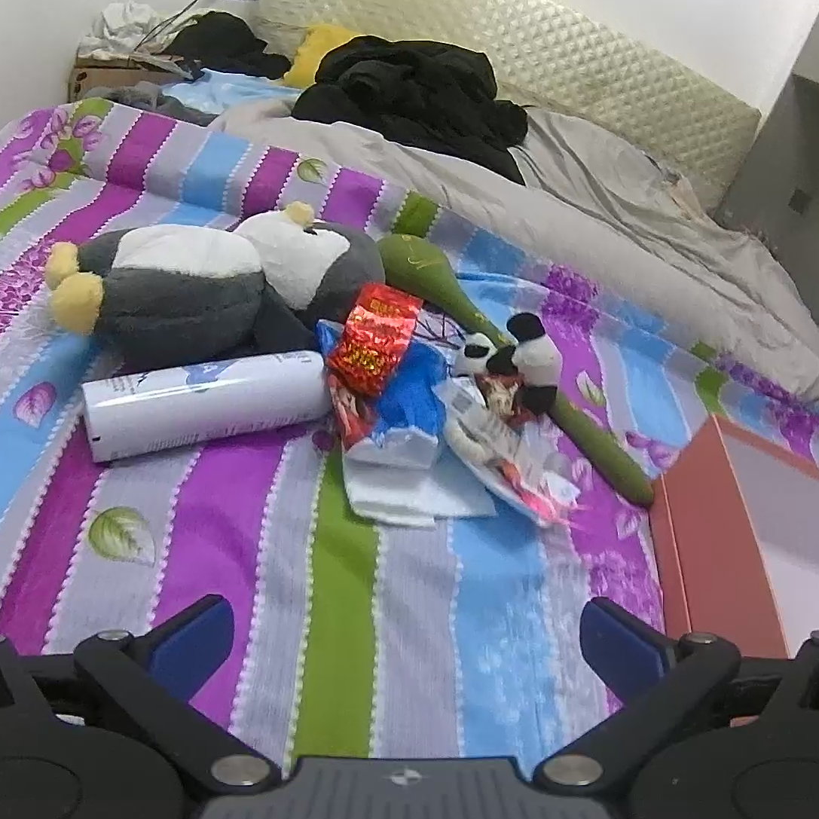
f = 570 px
1. Not the length, the width: how wide is the red shiny packet near (x=378, y=330)?
~5.7 centimeters
2. Out of the long green plush near (x=416, y=265) and the red shiny packet near (x=378, y=330), which is closer in?
The red shiny packet
3. Report the point-to-point distance between the long green plush near (x=416, y=265) and the red shiny packet near (x=378, y=330).
~21.4 centimeters
